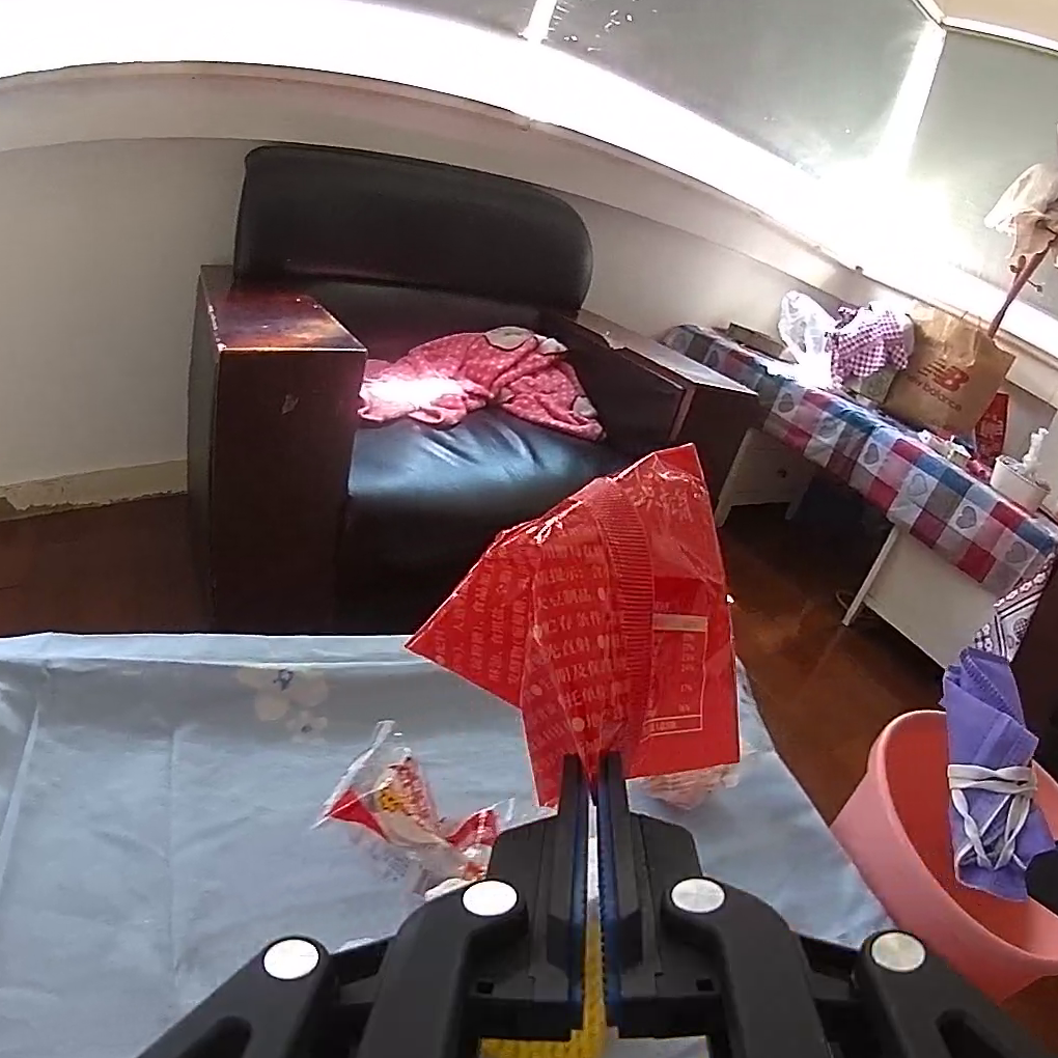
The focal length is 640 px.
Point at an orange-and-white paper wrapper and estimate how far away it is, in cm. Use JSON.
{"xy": [595, 618], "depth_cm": 12.9}
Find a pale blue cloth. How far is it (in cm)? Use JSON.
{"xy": [100, 834], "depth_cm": 21.8}
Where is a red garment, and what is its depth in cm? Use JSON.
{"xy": [514, 370], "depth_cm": 118.2}
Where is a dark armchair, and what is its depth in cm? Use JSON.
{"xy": [330, 521], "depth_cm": 78.5}
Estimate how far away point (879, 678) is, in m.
1.492
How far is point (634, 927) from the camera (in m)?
0.075
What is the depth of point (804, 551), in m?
2.015
